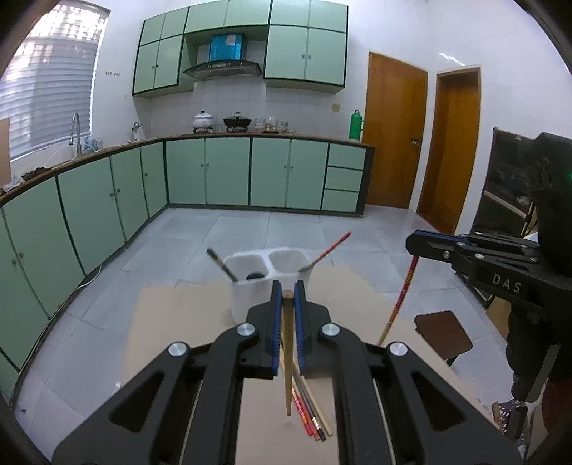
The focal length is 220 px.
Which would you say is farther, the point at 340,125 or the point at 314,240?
the point at 340,125

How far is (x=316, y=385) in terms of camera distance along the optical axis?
28.7 cm

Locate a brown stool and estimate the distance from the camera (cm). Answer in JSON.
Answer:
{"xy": [443, 334], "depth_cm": 63.6}

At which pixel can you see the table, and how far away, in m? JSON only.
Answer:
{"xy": [172, 322], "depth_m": 0.368}

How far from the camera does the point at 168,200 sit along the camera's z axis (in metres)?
2.156

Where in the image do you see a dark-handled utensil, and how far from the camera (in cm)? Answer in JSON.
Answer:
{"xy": [222, 265], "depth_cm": 28.1}

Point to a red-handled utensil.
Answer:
[329, 250]

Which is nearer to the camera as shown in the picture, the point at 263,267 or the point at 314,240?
the point at 263,267

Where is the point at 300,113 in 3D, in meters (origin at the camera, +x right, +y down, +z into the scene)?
(0.150, -1.397, 2.255)

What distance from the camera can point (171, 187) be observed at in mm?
2097

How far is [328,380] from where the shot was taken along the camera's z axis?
295 mm

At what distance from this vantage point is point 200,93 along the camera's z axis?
2098 millimetres

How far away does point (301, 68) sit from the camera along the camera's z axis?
64.87 inches

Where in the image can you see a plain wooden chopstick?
(287,358)

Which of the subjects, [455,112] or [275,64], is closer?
[275,64]

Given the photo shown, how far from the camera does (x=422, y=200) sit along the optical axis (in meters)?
2.566

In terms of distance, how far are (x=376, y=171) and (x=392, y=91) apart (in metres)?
1.102

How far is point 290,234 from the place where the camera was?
1.817 meters

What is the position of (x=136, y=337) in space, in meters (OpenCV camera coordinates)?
(-0.292, 0.199, 0.314)

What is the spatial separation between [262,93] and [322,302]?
246.5 cm

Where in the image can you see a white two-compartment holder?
(266, 283)

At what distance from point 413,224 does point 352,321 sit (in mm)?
2295

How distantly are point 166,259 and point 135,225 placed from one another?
53.1 centimetres
